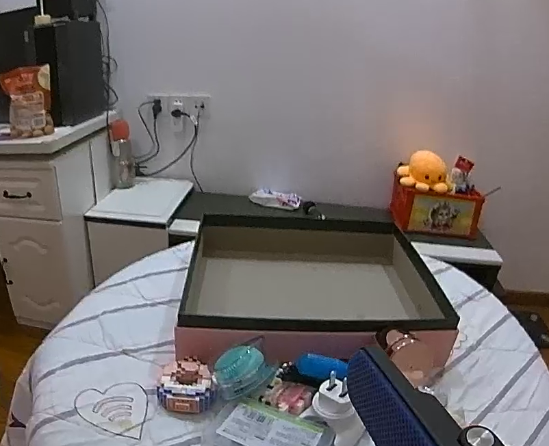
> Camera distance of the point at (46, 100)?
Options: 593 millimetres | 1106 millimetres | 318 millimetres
1106 millimetres
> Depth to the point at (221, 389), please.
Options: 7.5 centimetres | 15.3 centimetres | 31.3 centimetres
31.3 centimetres
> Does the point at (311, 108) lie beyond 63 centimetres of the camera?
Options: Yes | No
Yes
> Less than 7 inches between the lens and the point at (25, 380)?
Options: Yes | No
No
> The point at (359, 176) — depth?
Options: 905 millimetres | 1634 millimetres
1634 millimetres
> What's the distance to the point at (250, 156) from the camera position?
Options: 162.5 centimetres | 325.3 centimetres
162.5 centimetres
